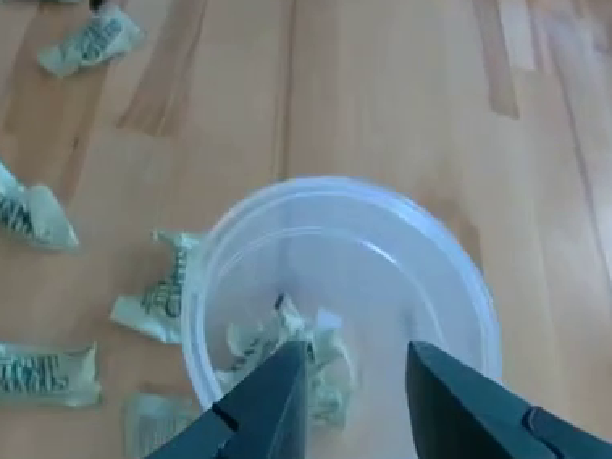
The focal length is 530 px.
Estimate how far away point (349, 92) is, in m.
0.324
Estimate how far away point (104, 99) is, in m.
0.269
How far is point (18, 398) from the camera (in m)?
0.199
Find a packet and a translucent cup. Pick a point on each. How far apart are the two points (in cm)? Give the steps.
Packet: at (0, 372), depth ≈ 19.9 cm
Translucent cup: at (326, 241), depth ≈ 20.7 cm
Gap in the image plane ≈ 13.4 cm
Depth gap = 20.7 - 19.9 = 0.8 cm
Distance = √(gap in the image plane² + depth gap²) = √(13.4² + 0.8²) = 13.4 cm
